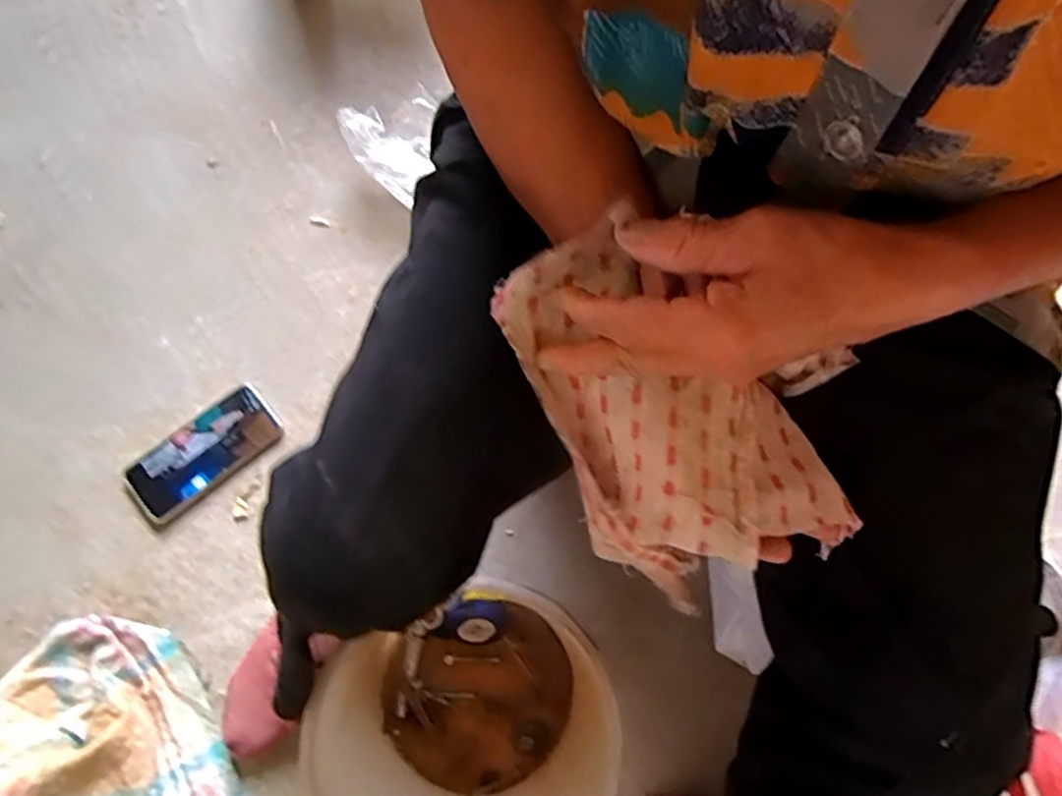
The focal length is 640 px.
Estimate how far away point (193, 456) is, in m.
0.695
